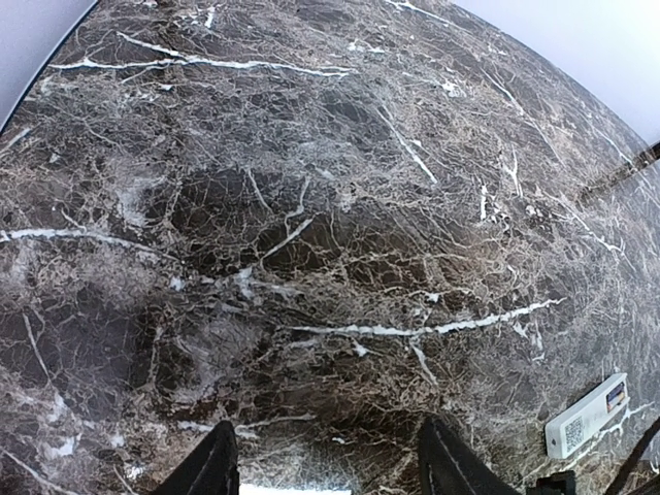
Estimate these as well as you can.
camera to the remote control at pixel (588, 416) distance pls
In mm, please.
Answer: Around 239 millimetres.
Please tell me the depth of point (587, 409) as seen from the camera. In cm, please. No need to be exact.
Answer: Around 24 centimetres.
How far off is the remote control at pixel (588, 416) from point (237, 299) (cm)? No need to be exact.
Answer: Around 33 centimetres.
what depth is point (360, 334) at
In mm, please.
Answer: Around 229 millimetres.
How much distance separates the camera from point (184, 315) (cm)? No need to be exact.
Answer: Around 20 centimetres.
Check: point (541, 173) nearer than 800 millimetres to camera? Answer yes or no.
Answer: Yes.
